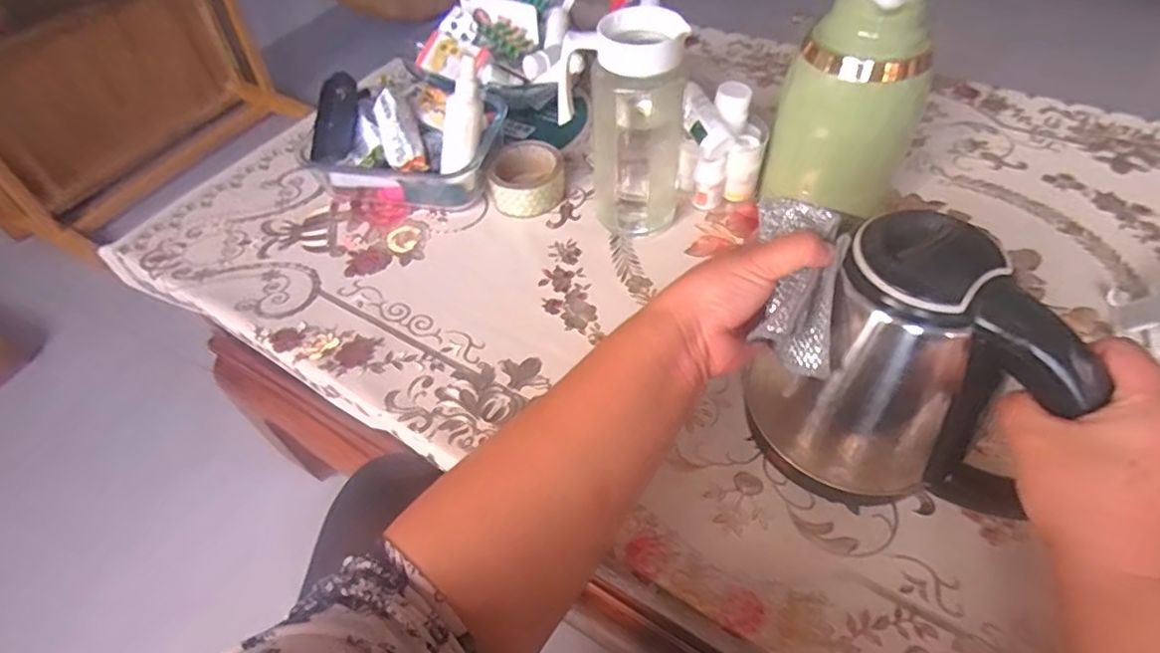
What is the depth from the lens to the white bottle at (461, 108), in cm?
62.0
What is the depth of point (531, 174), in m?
0.647
